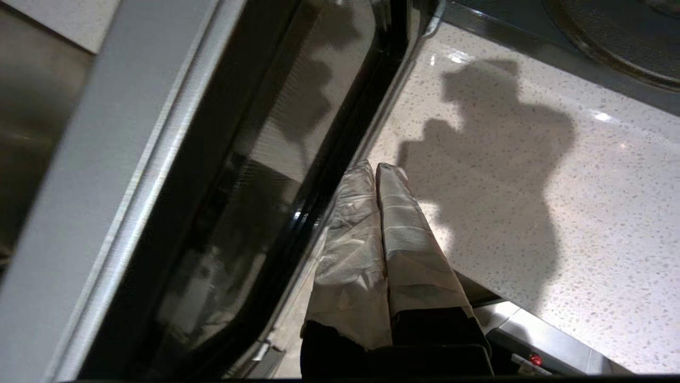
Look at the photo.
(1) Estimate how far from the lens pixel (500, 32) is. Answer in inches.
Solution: 12.4
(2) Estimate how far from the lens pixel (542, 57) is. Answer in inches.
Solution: 12.7
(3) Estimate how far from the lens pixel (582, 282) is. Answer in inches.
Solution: 13.1
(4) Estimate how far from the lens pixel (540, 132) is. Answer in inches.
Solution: 13.2
